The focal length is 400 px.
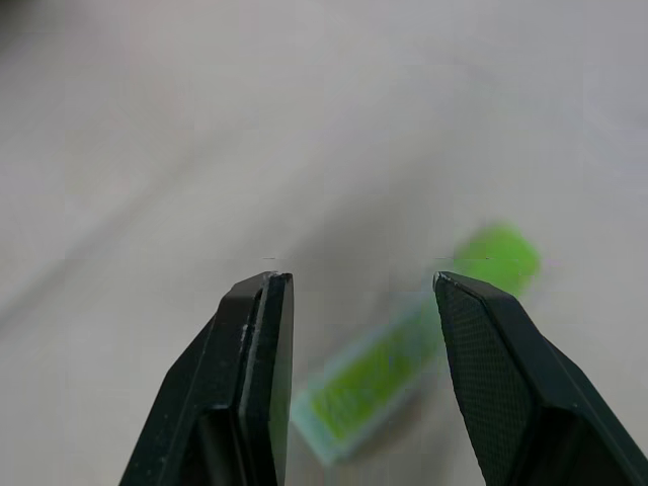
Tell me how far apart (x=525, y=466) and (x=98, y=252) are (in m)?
0.139

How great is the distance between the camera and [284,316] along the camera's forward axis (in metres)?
0.076

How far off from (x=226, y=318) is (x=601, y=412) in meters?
0.061

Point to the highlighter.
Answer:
[405, 349]

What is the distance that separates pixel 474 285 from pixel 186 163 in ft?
0.400

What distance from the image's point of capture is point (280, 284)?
8.2 cm

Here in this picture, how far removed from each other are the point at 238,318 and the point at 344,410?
0.062 meters

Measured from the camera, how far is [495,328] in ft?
0.229

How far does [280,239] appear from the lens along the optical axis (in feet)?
0.496

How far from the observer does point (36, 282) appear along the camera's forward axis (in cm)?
13.4

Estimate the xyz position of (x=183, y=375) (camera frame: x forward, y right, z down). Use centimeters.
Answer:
(6.3, -2.2, 2.1)

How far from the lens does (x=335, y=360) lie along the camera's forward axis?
131mm

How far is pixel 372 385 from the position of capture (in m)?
0.121

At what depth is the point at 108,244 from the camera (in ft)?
0.468

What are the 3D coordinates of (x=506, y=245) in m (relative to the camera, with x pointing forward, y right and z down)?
(0.154, 0.072, 0.001)
